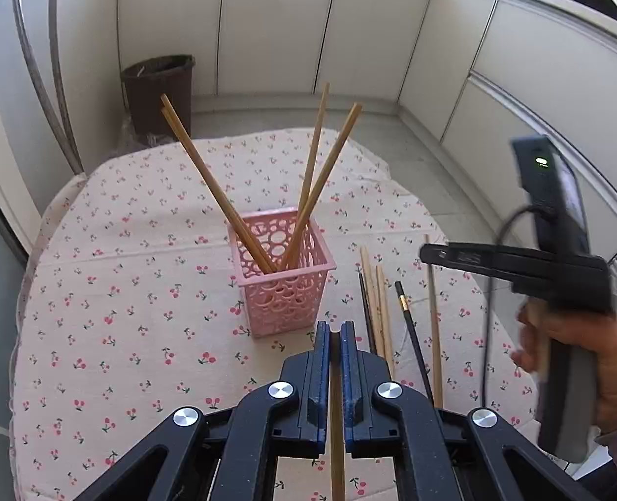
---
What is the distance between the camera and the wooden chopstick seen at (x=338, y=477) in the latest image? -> 9.9 cm.
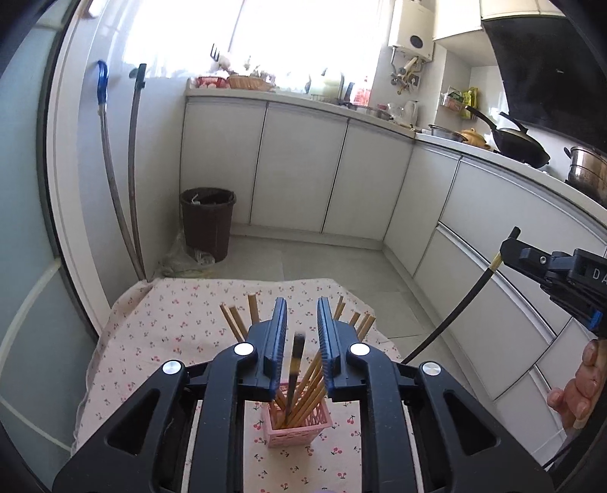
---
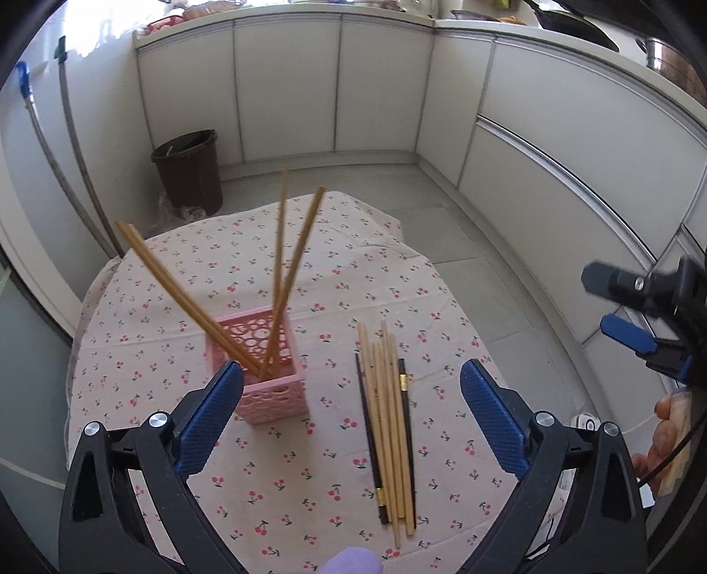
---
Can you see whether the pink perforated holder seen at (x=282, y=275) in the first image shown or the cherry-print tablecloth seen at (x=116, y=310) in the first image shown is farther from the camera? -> The cherry-print tablecloth.
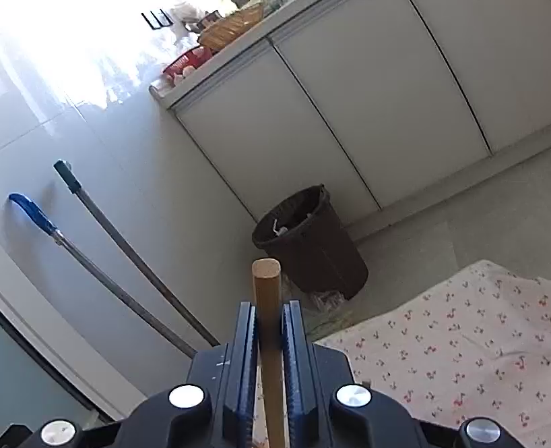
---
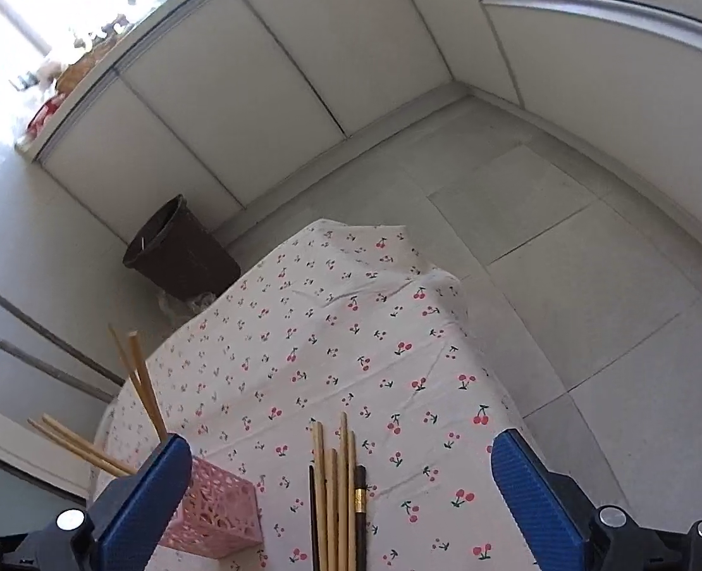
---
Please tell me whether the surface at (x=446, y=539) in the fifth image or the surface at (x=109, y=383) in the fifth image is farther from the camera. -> The surface at (x=109, y=383) in the fifth image.
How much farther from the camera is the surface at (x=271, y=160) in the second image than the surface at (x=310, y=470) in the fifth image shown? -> 75.0 cm.
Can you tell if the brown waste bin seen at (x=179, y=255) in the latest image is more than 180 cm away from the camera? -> No.
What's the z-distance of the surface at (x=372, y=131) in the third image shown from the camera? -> 108.0 cm.
